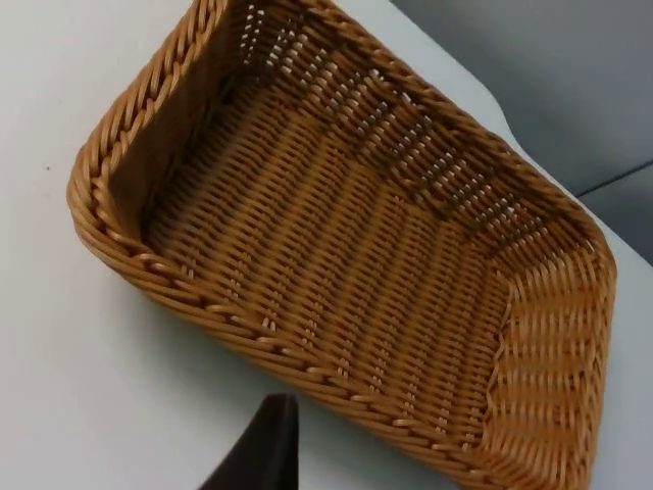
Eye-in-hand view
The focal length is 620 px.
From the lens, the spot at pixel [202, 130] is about 0.35 meters away.
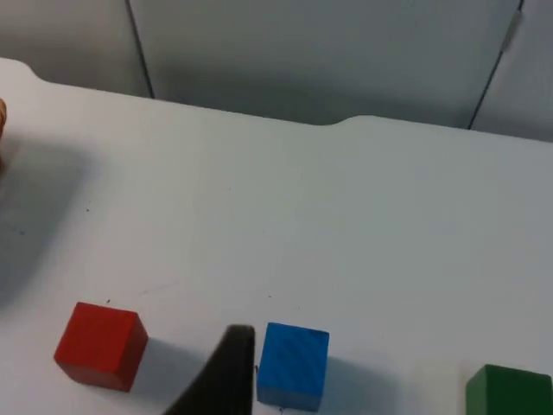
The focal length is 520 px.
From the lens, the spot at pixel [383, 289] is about 0.49 meters away.
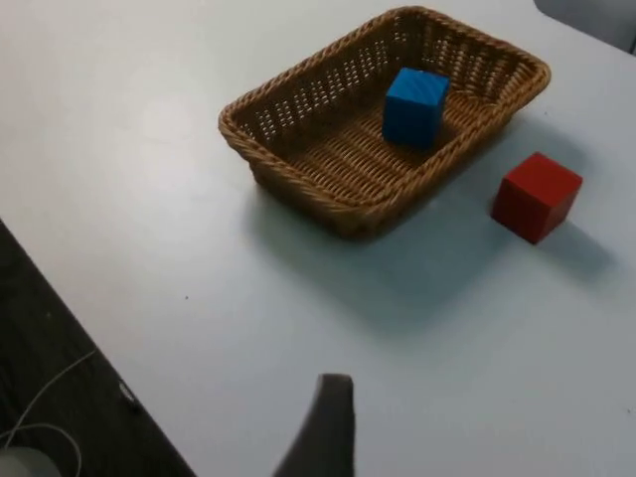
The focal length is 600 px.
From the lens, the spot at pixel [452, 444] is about 0.42 meters away.
